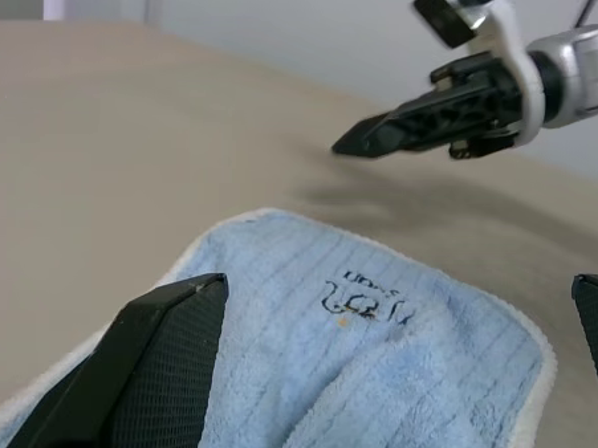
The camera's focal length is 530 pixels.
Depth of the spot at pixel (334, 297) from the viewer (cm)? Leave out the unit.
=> 26.4
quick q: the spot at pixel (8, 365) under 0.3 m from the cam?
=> yes
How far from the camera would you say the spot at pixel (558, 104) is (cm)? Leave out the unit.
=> 31.8
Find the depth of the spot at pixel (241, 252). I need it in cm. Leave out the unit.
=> 28.1
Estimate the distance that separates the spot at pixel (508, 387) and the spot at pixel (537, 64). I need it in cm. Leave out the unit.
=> 20.1
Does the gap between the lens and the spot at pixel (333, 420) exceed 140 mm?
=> yes
